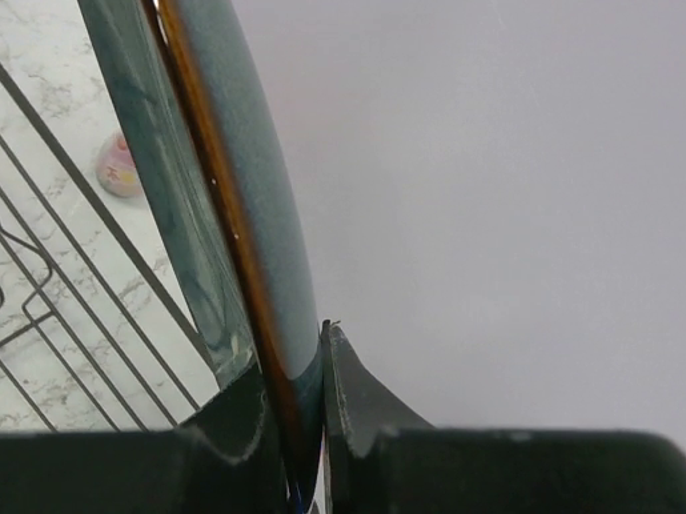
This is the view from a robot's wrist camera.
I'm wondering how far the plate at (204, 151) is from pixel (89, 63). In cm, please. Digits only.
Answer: 43.6
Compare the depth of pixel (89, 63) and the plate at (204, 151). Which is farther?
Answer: pixel (89, 63)
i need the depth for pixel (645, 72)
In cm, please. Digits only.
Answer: 24.1
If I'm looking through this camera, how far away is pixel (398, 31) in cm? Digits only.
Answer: 31.7
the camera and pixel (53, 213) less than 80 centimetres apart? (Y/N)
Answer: Y
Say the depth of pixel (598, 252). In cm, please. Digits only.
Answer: 26.8
